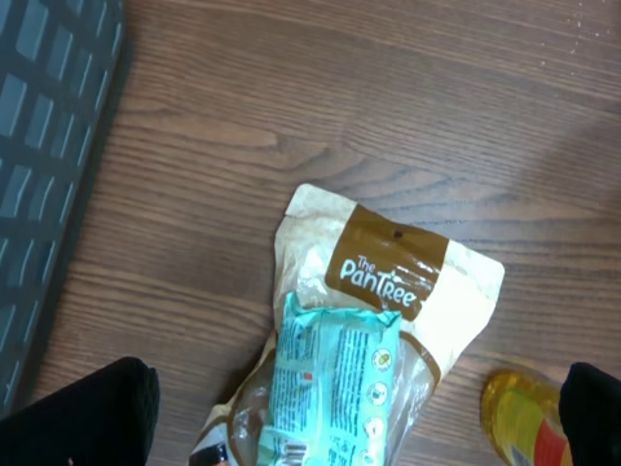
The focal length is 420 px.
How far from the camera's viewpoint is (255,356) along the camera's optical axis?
30.3cm

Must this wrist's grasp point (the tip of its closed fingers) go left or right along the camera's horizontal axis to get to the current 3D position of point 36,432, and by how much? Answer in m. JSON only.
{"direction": "left", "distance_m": 0.050}

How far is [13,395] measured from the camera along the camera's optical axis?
267mm

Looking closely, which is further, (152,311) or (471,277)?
(152,311)

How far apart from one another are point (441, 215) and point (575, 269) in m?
0.111

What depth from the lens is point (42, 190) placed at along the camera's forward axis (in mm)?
237

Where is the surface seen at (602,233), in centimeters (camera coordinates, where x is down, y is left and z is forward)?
(0.0, -22.3, 29.9)

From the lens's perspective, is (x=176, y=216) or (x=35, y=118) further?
(x=176, y=216)

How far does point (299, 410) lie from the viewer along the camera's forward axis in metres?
0.249

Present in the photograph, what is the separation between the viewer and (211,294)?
0.307 m

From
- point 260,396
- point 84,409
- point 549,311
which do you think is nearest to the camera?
point 84,409

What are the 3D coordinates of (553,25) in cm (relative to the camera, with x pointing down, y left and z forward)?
(-16.4, -19.1, 31.2)

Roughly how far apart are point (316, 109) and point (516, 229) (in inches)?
6.91

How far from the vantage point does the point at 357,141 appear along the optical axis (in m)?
0.311

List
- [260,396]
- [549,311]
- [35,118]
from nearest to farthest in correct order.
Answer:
[35,118]
[260,396]
[549,311]

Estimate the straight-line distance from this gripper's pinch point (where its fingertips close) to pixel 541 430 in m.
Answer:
0.185

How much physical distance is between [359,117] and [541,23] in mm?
165

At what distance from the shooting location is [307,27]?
1.047 feet

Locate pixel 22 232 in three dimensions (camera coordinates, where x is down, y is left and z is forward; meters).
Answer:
(0.000, 0.147, 0.230)

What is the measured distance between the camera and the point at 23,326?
256mm

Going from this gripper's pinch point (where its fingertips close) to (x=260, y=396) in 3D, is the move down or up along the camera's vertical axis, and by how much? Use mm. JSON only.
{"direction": "down", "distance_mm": 67}

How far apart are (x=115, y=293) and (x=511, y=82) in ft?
1.090

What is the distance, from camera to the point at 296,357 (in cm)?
24.8

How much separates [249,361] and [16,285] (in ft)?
0.474

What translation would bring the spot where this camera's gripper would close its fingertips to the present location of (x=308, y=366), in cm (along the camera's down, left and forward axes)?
(4.4, 0.9, 15.0)

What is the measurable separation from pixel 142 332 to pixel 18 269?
0.095 metres
